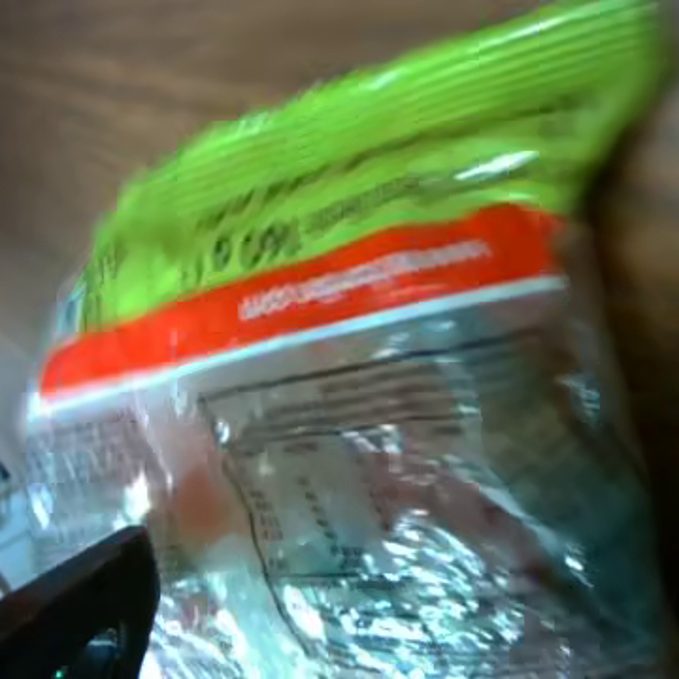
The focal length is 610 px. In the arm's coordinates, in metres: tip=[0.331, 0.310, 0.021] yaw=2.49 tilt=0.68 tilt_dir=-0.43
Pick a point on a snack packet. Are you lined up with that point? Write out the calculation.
Snack packet: pixel (325, 402)
Where the gripper would land, going straight down: (411, 561)
Gap right in the image: about -0.006 m
Gap up in the image: about 0.033 m
Image right, in the arm's axes = (cos(yaw), sin(yaw)) = (cos(2.49), sin(2.49)) = (-0.795, 0.606)
Image up, in the arm's axes = (-sin(yaw), cos(yaw)) = (-0.606, -0.795)
Move = gap right * image right + gap up * image up = -0.006 * (-0.795, 0.606) + 0.033 * (-0.606, -0.795) = (-0.015, -0.030) m
New position = tip + move = (0.331, 0.310) + (-0.015, -0.030) = (0.316, 0.280) m
Length of the move = sqrt((-0.015)^2 + (-0.030)^2) = 0.034 m
Lined up (within 0.02 m)? 0.034 >= 0.02, so no
